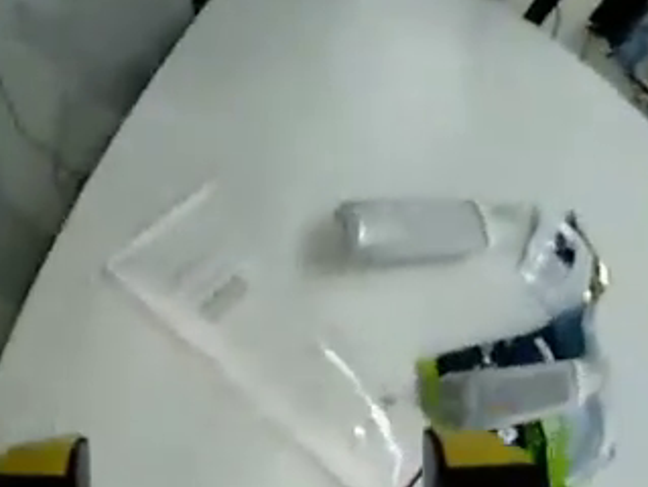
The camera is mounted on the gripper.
Of the two, the spot at pixel column 567, row 149 and the spot at pixel column 293, row 248, which one is farther back?
the spot at pixel column 567, row 149
whats closer to the camera the spot at pixel column 293, row 419 or the spot at pixel column 179, row 483
the spot at pixel column 179, row 483
What's the z-distance of the spot at pixel column 208, row 201 from the camera?
199 millimetres
depth from camera for the spot at pixel column 248, row 394
171 millimetres
What is the depth value of the spot at pixel column 474, row 94?
311 millimetres
